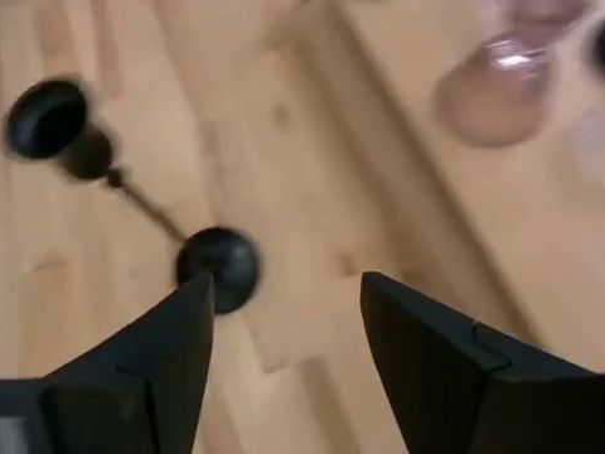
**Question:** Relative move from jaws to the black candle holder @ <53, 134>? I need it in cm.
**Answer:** 8.0 left, 3.6 up, 4.6 forward

